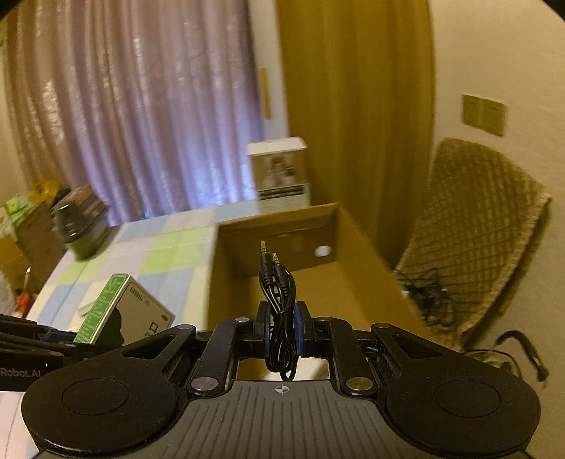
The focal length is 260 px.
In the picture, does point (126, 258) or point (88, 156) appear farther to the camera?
point (88, 156)

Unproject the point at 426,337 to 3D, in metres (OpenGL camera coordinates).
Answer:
(0.135, -0.086, -0.209)

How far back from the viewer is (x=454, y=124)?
0.620m

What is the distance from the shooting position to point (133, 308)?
0.539ft

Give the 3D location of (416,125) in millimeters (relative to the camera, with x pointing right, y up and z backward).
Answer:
(440, 388, -718)

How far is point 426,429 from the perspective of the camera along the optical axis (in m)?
0.038

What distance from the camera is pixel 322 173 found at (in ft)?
2.532

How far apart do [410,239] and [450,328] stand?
41.0cm

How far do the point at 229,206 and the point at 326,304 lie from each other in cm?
45.9

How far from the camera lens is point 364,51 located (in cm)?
57.2

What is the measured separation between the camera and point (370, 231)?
92.5 centimetres

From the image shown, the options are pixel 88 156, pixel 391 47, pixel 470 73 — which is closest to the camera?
pixel 470 73

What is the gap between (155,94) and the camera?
121.6 centimetres

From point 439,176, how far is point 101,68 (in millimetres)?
1738

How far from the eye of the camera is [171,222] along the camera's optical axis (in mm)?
731

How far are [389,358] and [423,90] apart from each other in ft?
2.924

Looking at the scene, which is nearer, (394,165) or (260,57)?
(394,165)

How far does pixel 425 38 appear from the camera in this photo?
0.545 meters

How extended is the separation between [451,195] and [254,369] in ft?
2.269

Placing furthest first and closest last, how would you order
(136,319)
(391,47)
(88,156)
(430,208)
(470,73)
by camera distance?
(88,156), (430,208), (391,47), (470,73), (136,319)

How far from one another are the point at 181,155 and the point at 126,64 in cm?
69.6

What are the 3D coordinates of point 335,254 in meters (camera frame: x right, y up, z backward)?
(0.106, -0.018, -0.504)

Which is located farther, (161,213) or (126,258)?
(161,213)
